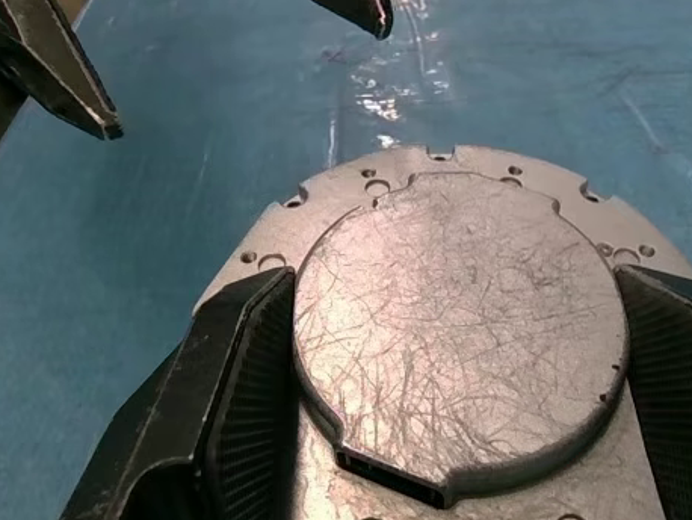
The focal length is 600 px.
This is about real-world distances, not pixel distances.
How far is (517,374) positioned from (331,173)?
0.191 feet

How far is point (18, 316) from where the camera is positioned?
0.17m

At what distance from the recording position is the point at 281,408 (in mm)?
89

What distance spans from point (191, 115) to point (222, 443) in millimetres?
180

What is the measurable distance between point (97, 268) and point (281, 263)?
95mm

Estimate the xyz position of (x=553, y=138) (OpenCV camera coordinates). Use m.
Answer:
(0.068, -0.039, 0.187)

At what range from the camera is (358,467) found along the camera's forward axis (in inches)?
3.22

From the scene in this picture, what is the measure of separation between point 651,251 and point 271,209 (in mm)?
72

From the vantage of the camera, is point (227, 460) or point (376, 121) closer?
point (227, 460)

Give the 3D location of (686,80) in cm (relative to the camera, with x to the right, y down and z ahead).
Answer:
(12.0, -6.3, 19.7)

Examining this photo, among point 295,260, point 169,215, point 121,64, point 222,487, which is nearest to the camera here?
point 222,487

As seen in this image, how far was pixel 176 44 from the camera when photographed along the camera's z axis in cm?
25.6

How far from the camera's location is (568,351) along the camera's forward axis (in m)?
0.09

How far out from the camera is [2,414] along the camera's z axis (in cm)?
15.4

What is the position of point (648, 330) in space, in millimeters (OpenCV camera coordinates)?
(45, 11, 86)

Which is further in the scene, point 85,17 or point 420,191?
point 85,17

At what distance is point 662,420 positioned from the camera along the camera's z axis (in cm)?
8.0

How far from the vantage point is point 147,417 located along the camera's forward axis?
0.218 feet

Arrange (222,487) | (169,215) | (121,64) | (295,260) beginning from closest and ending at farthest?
(222,487) → (295,260) → (169,215) → (121,64)

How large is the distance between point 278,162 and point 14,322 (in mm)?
91

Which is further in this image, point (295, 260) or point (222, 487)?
point (295, 260)

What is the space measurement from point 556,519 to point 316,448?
0.110ft

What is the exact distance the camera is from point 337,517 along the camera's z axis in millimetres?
80
